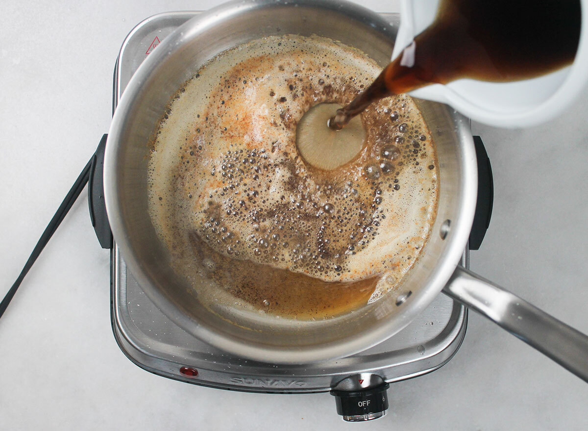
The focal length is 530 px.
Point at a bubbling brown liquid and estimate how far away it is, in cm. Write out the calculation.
Position in the image: (281, 195)
Edge pixels: (170, 108), (415, 261)
Span in pixels = sqrt((415 - 170)^2 + (261 - 108)^2) = 289 px
Physical span ≈ 18.3 cm
Distance = focal length * physical span / span in pixels = 530 * 18.3 / 289 = 33.6 cm
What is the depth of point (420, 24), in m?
0.266
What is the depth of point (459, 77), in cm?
26.3
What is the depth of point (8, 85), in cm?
39.6
